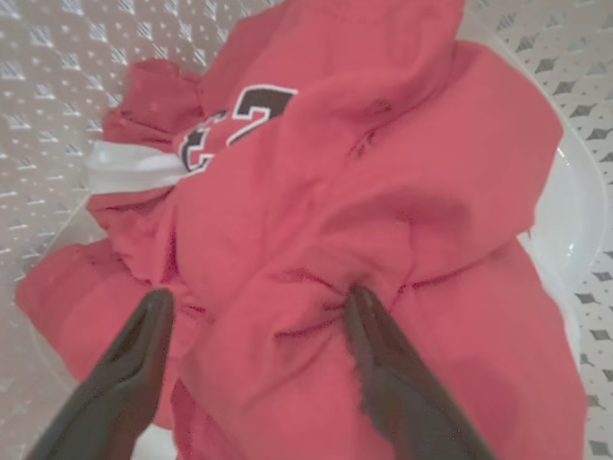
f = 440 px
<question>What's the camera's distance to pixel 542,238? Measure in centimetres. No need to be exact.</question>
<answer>21 centimetres</answer>
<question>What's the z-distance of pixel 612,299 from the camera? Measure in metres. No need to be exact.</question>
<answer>0.19 metres</answer>
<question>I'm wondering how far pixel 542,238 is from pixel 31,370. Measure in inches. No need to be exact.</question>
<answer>9 inches</answer>
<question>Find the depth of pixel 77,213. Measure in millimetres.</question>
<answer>177 millimetres</answer>
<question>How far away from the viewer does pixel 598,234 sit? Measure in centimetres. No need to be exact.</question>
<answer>20 centimetres</answer>
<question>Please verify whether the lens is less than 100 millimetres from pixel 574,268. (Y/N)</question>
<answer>N</answer>
